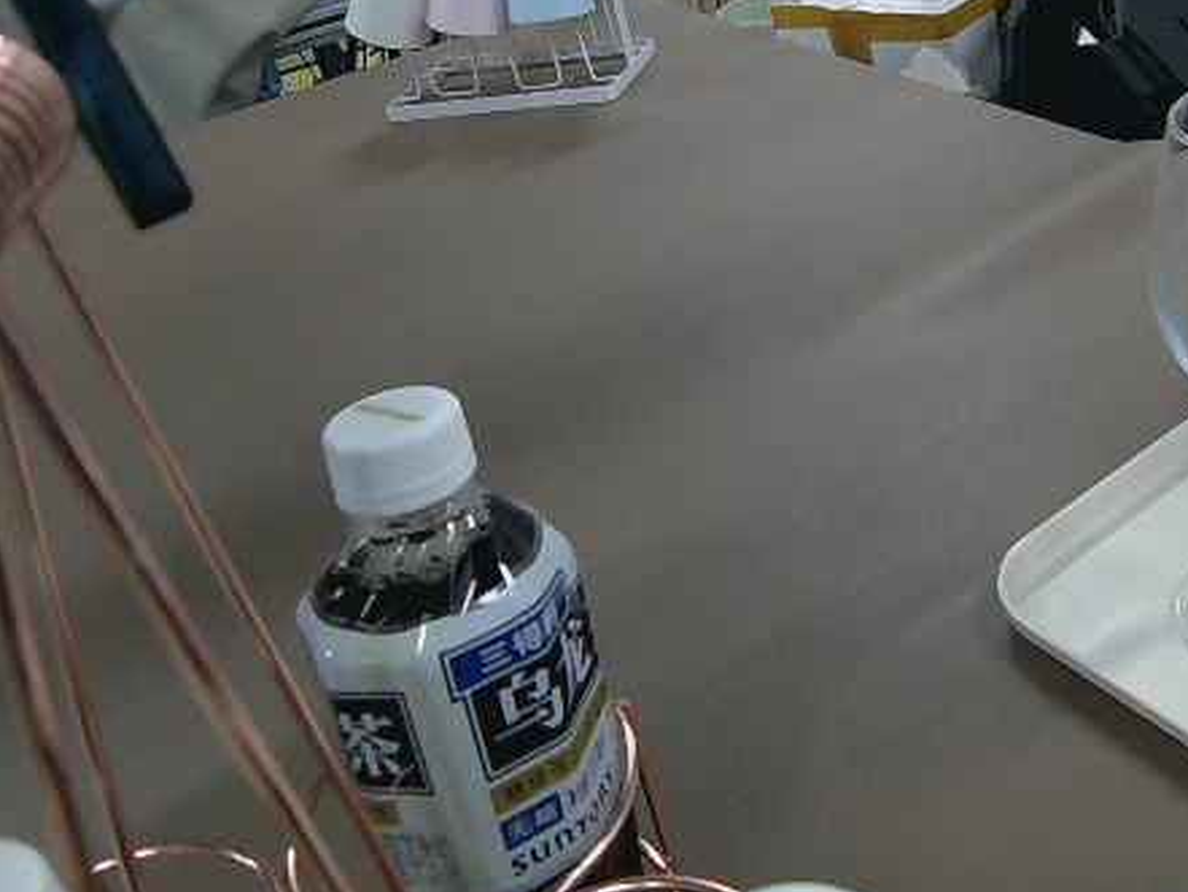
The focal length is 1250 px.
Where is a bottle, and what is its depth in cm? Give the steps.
Location: (443, 623)
Edge pixels: (327, 691), (582, 603)
Span in pixels = sqrt((582 - 327)^2 + (691 - 603)^2) = 270 px
Real span: about 5.7 cm
Distance = focal length * real span / span in pixels = 1250 * 5.7 / 270 = 26.4 cm
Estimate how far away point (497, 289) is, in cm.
80.4
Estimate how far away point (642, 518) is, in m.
0.569
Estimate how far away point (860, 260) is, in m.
0.752
